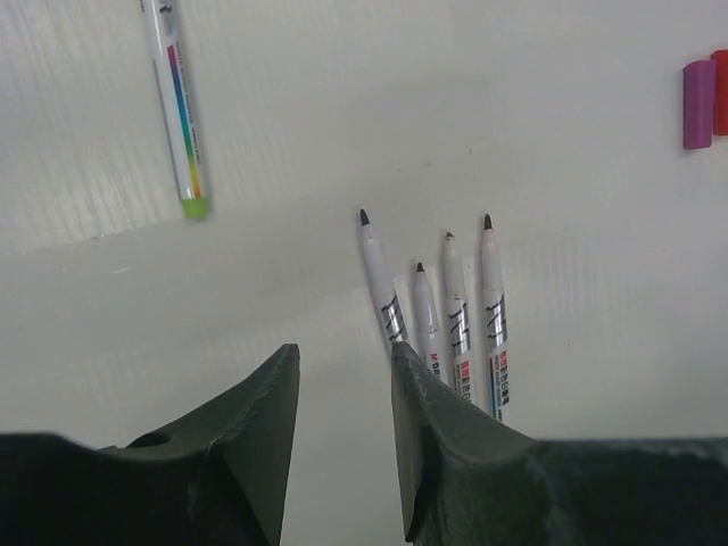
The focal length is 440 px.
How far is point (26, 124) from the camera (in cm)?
16.0
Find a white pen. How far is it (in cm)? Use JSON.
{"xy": [382, 290], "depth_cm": 20.2}
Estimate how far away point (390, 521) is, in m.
0.238
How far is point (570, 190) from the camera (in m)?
0.218
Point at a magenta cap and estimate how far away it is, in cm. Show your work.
Pixel: (698, 74)
Opposite edges: (700, 60), (700, 148)
Size in the image = 148 - 60 = 88 px
Real size ≈ 4.1 cm
Depth = focal length × real size / size in the image = 440 × 4.1 / 88 = 20.5 cm
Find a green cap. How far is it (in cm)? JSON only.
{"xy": [196, 209], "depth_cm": 17.4}
